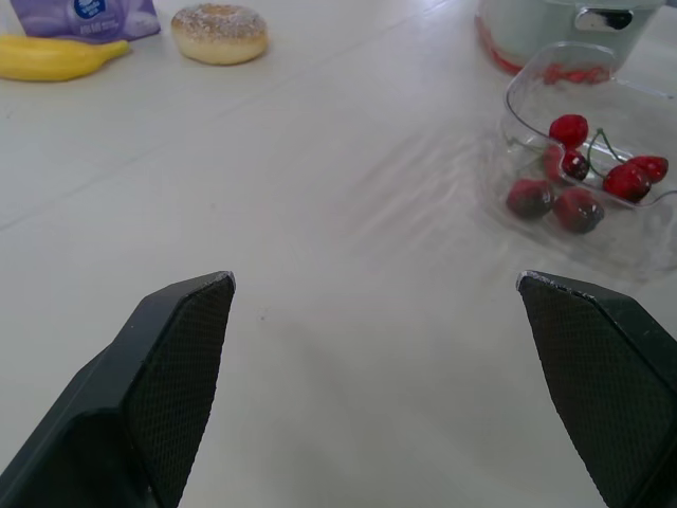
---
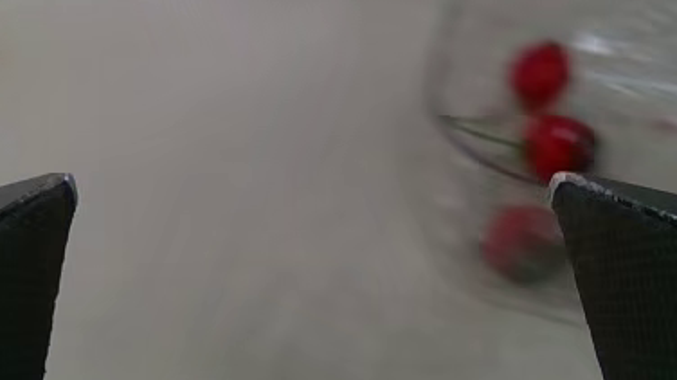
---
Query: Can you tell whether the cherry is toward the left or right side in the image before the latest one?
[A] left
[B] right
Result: B
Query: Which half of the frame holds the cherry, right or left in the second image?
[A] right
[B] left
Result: A
